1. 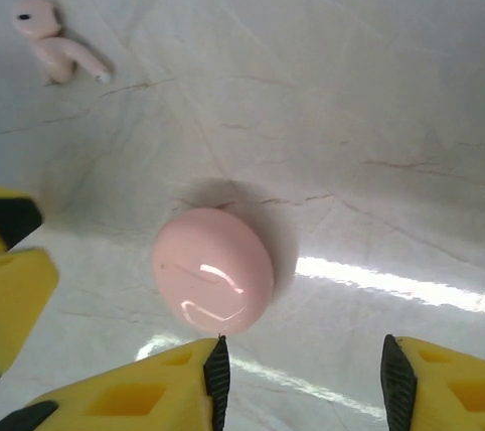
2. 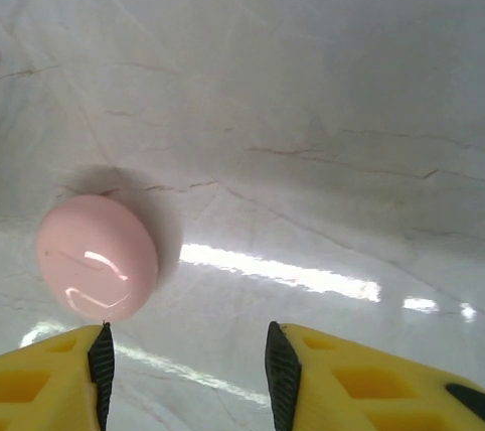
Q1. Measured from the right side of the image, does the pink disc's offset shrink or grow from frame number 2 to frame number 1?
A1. Shrink.

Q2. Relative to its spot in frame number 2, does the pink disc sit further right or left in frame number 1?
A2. Right.

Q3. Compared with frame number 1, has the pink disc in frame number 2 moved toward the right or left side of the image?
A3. Left.

